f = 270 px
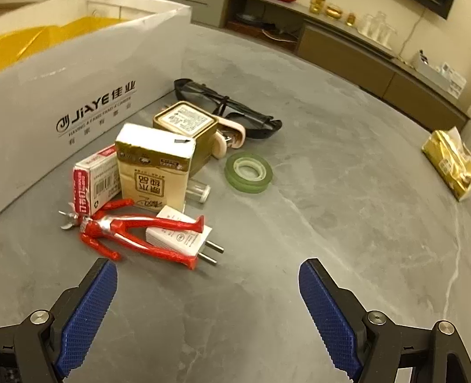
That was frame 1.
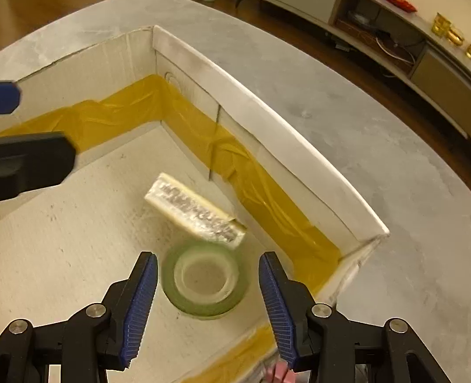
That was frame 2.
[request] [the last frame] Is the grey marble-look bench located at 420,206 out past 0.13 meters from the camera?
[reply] Yep.
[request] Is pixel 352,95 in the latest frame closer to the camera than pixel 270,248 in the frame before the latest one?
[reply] Nope.
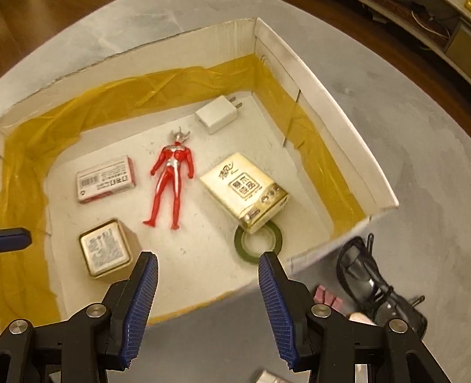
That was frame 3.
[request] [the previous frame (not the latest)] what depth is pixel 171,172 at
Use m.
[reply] 0.255 meters.
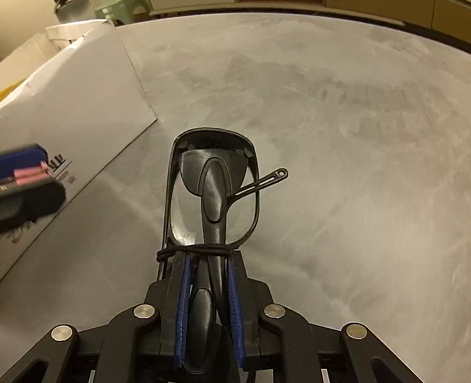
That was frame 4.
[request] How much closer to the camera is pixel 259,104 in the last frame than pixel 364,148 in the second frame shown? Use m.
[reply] 0.064 meters.
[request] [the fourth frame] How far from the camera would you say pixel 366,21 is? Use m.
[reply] 1.088 meters.
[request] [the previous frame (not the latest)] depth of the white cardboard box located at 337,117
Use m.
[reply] 0.193 meters.
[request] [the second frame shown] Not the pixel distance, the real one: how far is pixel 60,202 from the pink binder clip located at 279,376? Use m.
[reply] 0.247 meters.
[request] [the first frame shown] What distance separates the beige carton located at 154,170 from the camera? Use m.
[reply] 0.183 meters.
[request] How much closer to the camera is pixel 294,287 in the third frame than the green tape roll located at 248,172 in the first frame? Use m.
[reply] 0.194 meters.
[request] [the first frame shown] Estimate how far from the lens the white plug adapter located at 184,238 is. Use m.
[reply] 0.193 meters.
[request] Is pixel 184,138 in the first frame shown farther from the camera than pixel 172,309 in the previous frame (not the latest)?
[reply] Nope.
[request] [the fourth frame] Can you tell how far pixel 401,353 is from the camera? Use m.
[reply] 0.119 meters.
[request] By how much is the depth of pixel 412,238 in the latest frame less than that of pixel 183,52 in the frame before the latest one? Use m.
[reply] 0.081 meters.
